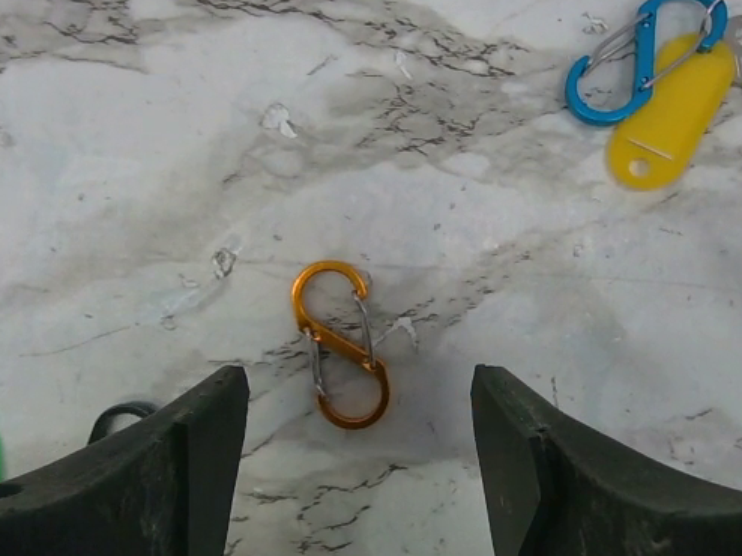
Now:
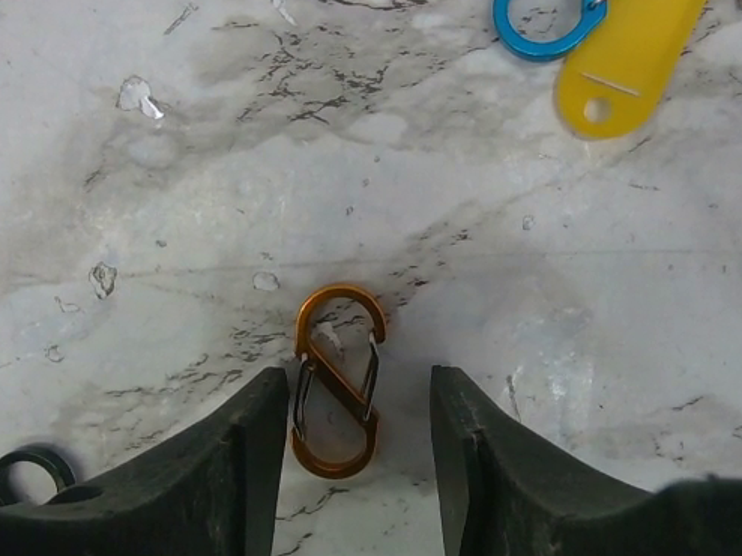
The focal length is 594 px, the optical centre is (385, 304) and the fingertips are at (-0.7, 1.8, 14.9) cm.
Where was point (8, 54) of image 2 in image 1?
[180, 76]
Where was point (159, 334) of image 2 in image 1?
[264, 314]
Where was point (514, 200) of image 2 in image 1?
[568, 232]
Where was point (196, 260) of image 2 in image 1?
[305, 254]
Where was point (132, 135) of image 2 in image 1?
[269, 149]
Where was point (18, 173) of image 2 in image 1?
[169, 169]
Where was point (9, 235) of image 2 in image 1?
[151, 218]
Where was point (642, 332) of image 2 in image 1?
[664, 350]
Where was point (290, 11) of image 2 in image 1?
[408, 69]
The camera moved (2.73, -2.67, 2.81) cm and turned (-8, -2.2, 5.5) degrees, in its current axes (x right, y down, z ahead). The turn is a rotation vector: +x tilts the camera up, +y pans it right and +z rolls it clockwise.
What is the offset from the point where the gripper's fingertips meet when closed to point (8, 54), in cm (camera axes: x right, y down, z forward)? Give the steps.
Same point in image 1: (180, 76)
Lens distortion: small
Corrected for the turn = (180, 76) rotated by (8, 2.2, -5.5) degrees = (167, 0)
Parallax in x = 167 - 8 = 159 px
Pixels from centre = 167 - 385 = -218 px
Depth = (focal length × move right - pixels from centre × move ahead) / parallax = (594 × 2.73 - (-218) × 2.81) / 159 = (1621.62 - (-612.58)) / 159 = 2234.2 / 159 = 14.1 cm
Right of the camera ≈ -9.1 cm
Down from the camera ≈ -6.0 cm
Offset = (right, down, depth) - fingertips = (-9.1, -6.0, 14.1) - (-0.7, 1.8, 14.9) = (-8.4, -7.8, -0.8) cm
Is that point where the fingertips would close? no
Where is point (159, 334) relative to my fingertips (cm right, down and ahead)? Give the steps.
Same point in image 1: (264, 314)
Lens distortion: small
Corrected for the turn = (264, 314) rotated by (8, 2.2, -5.5) degrees = (284, 242)
Parallax in x = 284 - 159 = 125 px
Pixels from centre = 284 - 385 = -101 px
Depth = (focal length × move right - pixels from centre × move ahead) / parallax = (594 × 2.73 - (-101) × 2.81) / 125 = (1621.62 - (-283.81)) / 125 = 1905.43 / 125 = 15.2 cm
Right of the camera = (x - centre x) × depth / focal length = (159 - 385) × 15.2 / 594 = -5.8 cm
Down from the camera = (y - centre y) × depth / focal length = (334 - 304) × 15.2 / 594 = 0.8 cm
Offset = (right, down, depth) - fingertips = (-5.8, 0.8, 15.2) - (-0.7, 1.8, 14.9) = (-5.1, -1.0, 0.3) cm
Is that point where the fingertips would close? no
